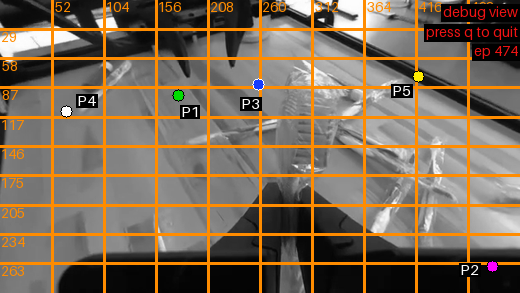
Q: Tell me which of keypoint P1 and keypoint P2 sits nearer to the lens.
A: keypoint P2
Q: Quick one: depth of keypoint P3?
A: 553 millimetres
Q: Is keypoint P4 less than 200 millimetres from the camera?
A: no
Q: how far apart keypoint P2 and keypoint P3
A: 538 millimetres
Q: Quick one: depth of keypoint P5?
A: 541 millimetres
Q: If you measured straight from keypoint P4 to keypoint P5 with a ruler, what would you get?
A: 694 millimetres
